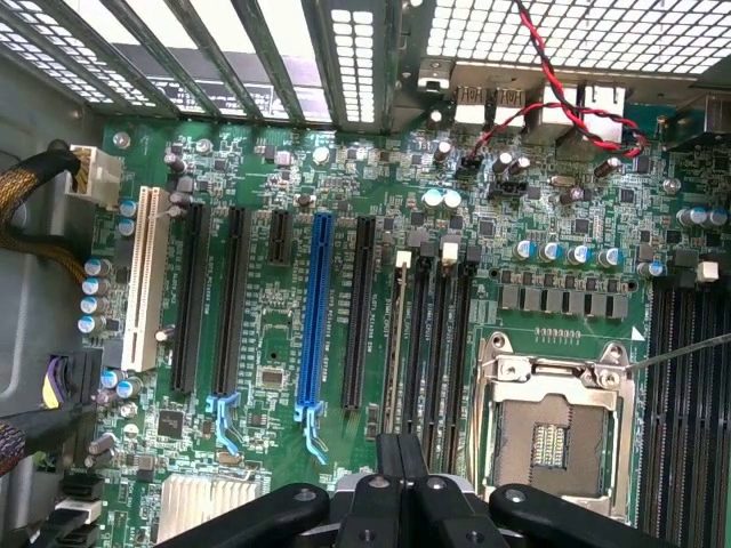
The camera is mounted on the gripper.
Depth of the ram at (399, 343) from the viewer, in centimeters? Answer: 22 centimeters
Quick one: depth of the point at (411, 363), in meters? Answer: 0.21 meters
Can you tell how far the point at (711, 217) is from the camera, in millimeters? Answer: 208 millimeters
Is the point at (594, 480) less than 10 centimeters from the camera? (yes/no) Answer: no
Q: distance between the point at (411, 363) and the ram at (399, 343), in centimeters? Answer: 1 centimeter
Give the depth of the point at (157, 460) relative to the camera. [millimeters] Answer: 217 millimeters
